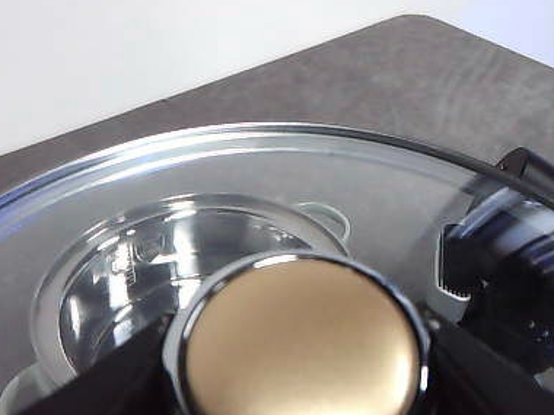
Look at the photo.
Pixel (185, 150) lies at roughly 0.20 meters from the camera.
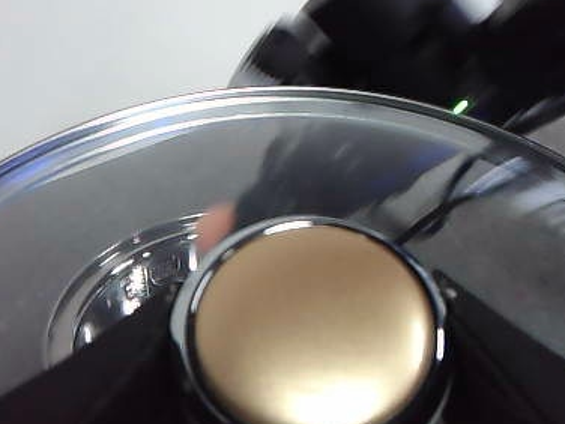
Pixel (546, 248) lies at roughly 0.18 meters from the camera.
